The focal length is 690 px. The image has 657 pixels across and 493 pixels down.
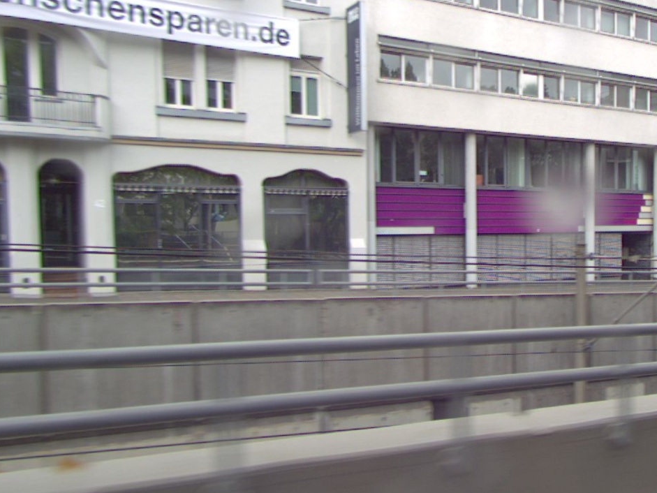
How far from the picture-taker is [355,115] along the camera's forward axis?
22.8 m

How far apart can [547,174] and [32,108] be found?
80.7ft

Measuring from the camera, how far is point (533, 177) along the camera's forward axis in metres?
34.8

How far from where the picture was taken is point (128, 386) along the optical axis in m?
10.4

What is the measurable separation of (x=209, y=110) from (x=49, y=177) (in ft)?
17.6

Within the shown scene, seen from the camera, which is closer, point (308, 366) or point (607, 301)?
point (308, 366)

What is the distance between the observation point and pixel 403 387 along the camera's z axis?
12.1 m

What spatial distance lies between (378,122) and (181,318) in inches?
674

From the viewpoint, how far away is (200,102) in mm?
21941

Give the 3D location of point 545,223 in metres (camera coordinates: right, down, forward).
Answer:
(9.30, -0.94, 28.45)

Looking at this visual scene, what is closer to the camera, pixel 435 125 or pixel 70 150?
pixel 70 150

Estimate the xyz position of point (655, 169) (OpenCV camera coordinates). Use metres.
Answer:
(15.39, -3.54, 30.56)

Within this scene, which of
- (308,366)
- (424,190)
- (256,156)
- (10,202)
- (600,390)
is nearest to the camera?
(308,366)

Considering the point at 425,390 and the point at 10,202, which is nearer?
the point at 425,390

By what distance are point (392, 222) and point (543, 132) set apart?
836 centimetres

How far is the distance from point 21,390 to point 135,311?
170 centimetres

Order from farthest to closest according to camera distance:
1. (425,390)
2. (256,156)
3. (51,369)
(256,156) → (425,390) → (51,369)

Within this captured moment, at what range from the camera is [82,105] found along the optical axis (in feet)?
67.5

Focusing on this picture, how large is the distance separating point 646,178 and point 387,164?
1248cm

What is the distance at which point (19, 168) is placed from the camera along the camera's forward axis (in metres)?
19.8

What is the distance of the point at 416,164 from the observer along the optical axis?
85.6ft

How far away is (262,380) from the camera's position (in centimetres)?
1104

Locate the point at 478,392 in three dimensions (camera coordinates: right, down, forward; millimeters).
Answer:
(2834, 2653, 12631)
